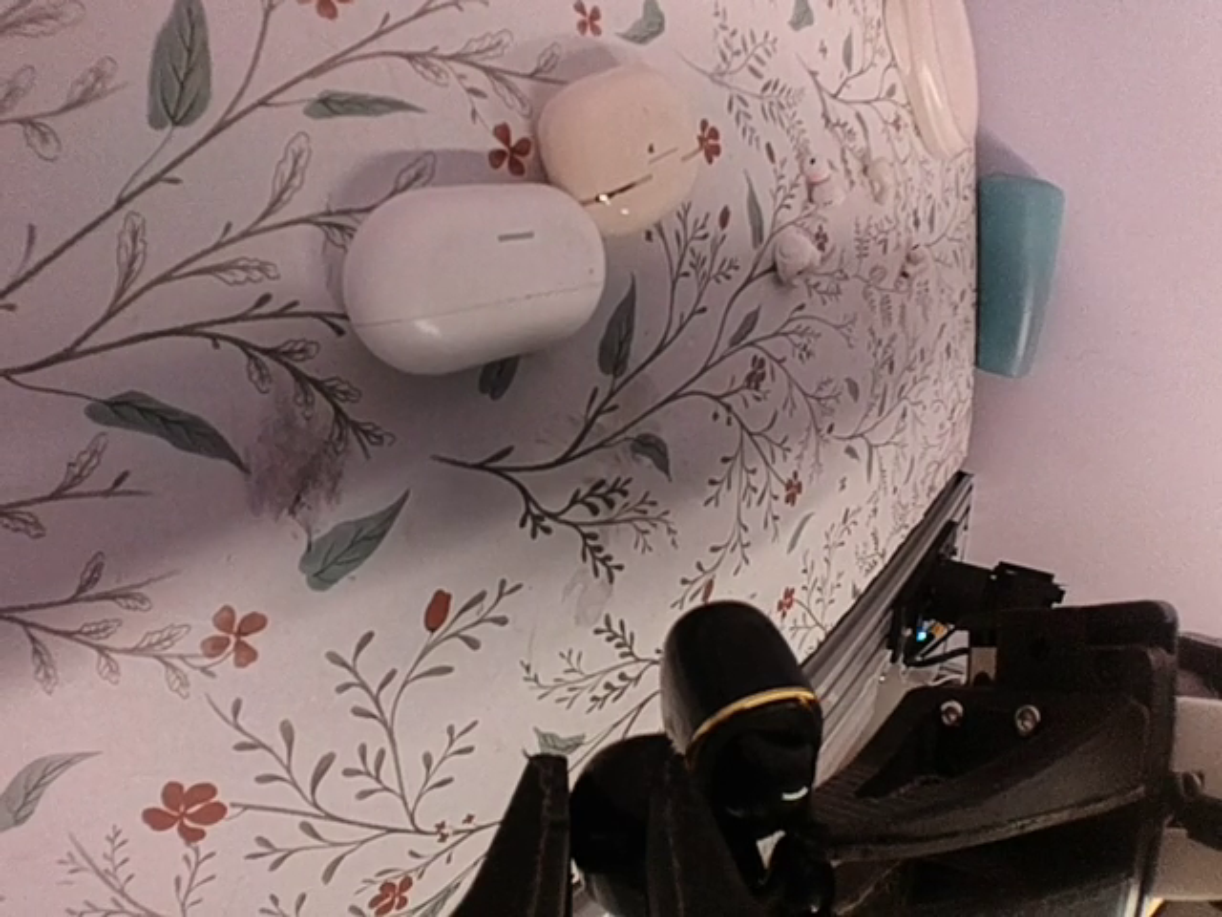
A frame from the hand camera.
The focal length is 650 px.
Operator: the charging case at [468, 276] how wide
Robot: 0.038 m
